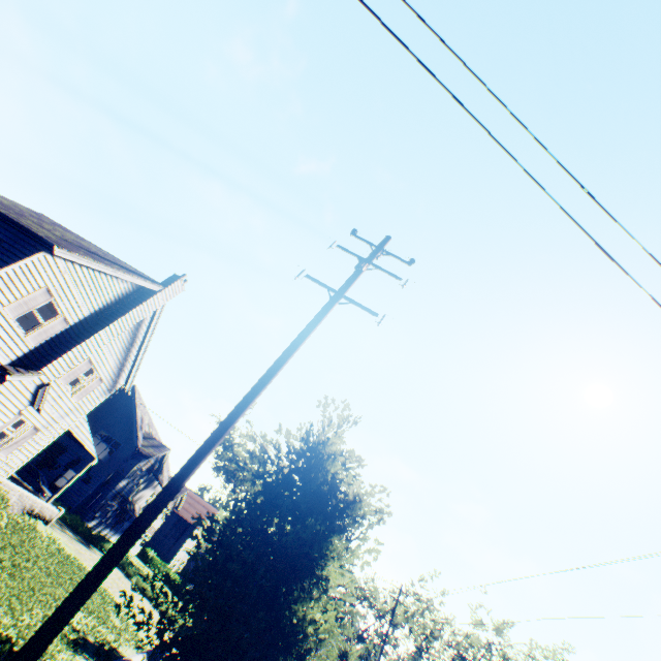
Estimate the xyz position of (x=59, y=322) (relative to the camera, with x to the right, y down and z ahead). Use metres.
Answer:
(-12.09, -0.35, 14.73)

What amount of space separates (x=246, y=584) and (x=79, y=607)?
2506 millimetres

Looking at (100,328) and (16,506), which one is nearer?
(100,328)

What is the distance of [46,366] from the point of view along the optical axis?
47.9 feet

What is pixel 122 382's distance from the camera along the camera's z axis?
66.8 feet

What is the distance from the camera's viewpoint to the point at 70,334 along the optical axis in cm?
1555

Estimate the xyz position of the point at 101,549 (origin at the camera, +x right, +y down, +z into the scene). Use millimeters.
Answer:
(-18981, 18210, 27422)

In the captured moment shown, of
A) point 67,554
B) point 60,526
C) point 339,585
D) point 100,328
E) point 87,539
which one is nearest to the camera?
point 100,328

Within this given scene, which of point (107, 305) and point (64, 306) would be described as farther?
point (107, 305)

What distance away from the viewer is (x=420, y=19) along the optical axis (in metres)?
5.05

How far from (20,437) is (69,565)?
758 cm

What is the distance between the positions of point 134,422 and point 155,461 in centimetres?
476

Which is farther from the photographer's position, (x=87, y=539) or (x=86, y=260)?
(x=87, y=539)

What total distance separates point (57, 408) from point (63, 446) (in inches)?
746

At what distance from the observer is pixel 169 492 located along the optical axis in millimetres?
4480

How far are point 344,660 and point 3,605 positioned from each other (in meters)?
36.4

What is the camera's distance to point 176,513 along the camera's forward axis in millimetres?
53188

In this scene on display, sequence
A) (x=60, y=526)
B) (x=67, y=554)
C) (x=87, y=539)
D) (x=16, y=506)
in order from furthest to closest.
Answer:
(x=87, y=539) → (x=60, y=526) → (x=67, y=554) → (x=16, y=506)

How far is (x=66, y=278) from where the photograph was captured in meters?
14.1

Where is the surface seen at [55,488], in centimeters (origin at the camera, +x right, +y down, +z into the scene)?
(-2389, 1367, 2869)

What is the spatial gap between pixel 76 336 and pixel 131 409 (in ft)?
71.6

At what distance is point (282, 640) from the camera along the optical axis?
5309mm

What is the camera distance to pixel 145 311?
1827 cm
